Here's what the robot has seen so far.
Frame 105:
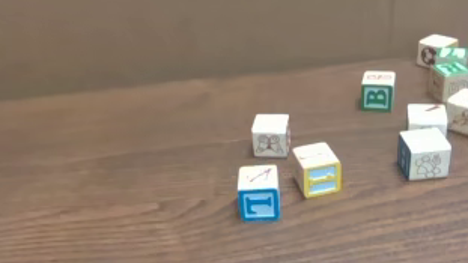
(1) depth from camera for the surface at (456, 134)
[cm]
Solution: approx. 45.0cm
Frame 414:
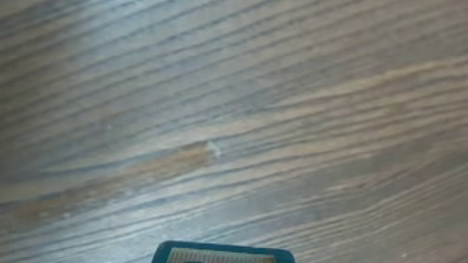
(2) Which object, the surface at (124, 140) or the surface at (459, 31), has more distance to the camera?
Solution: the surface at (459, 31)
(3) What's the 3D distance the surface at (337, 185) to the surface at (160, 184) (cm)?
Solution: approx. 12.2cm
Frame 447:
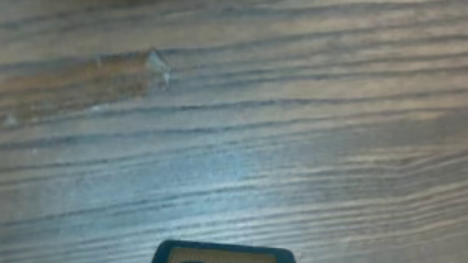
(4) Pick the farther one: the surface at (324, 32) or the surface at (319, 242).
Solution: the surface at (319, 242)
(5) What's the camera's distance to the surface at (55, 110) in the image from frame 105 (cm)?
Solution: approx. 60.1cm
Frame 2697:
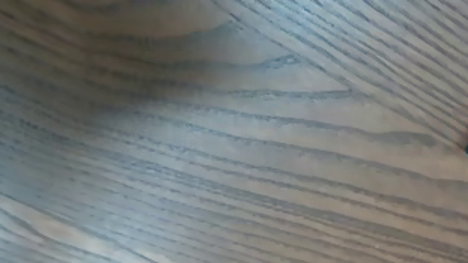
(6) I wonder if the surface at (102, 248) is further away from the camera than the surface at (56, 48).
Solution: yes
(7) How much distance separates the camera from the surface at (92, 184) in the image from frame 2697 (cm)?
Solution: approx. 22.6cm
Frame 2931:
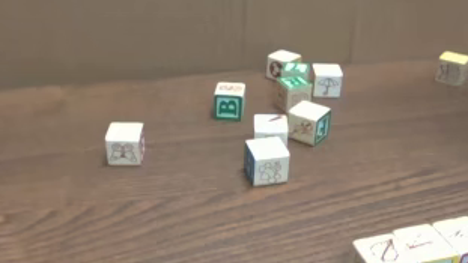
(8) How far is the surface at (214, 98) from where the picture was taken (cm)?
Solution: approx. 51.5cm
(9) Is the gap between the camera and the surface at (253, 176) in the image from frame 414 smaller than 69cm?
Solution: yes
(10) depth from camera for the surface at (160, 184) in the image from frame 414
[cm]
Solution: approx. 29.3cm
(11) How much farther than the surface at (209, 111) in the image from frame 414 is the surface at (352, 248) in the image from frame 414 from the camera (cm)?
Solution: approx. 6.2cm
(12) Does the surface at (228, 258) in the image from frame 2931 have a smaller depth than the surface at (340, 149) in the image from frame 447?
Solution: no
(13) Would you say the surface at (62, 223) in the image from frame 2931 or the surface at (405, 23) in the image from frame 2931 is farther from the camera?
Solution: the surface at (405, 23) in the image from frame 2931
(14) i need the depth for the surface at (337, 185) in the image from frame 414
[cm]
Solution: approx. 33.4cm
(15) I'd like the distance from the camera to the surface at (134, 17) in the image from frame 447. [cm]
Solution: approx. 16.3cm
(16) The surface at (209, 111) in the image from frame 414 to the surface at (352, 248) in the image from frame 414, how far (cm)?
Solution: approx. 15.1cm
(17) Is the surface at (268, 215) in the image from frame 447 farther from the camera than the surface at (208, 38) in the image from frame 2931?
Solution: no
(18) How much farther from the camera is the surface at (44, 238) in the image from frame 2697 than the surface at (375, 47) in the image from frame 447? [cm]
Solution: 5.0cm
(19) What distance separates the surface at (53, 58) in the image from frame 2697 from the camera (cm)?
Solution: approx. 20.0cm
